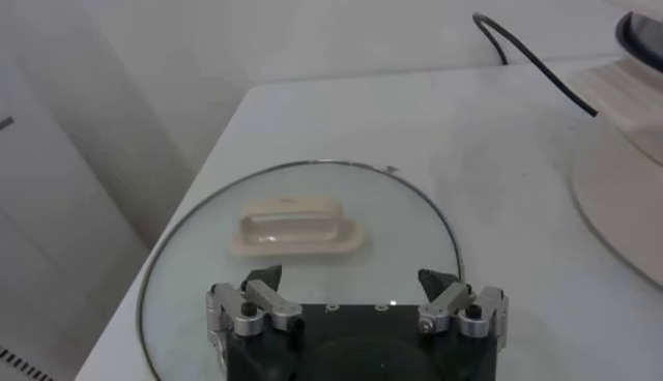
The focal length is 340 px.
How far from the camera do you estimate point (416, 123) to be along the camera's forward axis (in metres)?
0.468

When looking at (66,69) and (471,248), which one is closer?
(471,248)

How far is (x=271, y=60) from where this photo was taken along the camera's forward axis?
0.597 m

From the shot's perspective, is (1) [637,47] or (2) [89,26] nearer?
(1) [637,47]

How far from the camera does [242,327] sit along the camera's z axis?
143 mm

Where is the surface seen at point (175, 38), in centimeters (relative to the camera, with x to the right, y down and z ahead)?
(-26.9, -26.1, 57.6)

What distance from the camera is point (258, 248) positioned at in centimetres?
28.6

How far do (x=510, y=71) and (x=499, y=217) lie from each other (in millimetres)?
345

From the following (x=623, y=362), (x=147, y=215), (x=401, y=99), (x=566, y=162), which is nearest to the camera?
(x=623, y=362)

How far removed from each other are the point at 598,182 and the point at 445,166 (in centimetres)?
14.4

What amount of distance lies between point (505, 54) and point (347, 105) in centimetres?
29.1

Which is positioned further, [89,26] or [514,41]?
[89,26]

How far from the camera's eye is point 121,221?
656mm

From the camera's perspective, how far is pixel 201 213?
1.219 feet

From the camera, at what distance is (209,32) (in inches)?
22.36

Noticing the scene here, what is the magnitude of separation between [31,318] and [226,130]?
39.1cm

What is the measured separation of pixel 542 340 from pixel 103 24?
734 mm

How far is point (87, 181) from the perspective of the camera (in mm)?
581

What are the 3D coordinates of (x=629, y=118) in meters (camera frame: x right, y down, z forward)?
(0.179, -0.044, 0.203)

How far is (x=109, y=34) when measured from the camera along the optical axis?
0.575m

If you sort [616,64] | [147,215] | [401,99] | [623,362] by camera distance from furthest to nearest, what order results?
[147,215] > [401,99] > [616,64] > [623,362]

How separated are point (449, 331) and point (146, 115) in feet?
2.322

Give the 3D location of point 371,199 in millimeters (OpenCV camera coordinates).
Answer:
(40, 8, 360)
